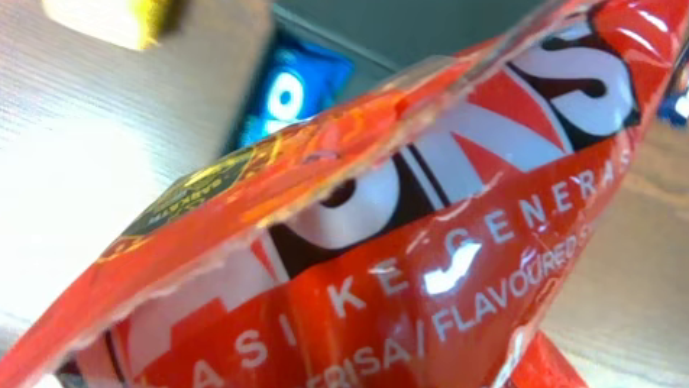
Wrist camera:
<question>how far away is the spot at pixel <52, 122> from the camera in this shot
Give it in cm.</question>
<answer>It's roughly 34.0 centimeters from the lens.</answer>
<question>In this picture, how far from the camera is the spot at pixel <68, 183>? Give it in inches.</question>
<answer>Around 13.8 inches.</answer>
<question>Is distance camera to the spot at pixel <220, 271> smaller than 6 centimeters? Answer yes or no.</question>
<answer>No</answer>
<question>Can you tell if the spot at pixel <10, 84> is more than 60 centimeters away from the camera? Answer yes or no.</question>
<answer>No</answer>
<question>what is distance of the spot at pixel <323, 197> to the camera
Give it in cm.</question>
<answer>It's 7.8 centimeters away.</answer>
